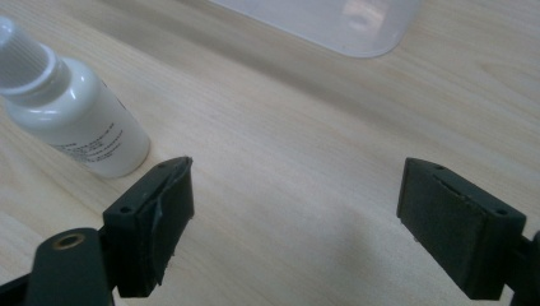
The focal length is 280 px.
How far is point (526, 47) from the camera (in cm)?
16.8
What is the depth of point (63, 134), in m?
0.098
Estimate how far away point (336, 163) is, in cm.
13.6
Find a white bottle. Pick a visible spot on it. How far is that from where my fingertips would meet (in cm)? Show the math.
Where the fingertips would meet: at (291, 169), depth: about 11.2 cm
White bottle: at (64, 107), depth: about 9.1 cm
Forward = object depth - fingertip depth = 9.1 - 11.2 = -2.1 cm
Right of the fingertips: about -7.7 cm
Down from the fingertips: about -2.1 cm
Total distance = sqrt(forward^2 + right^2 + down^2) = sqrt((-2.1)^2 + (-7.7)^2 + (-2.1)^2) = 8.3 cm
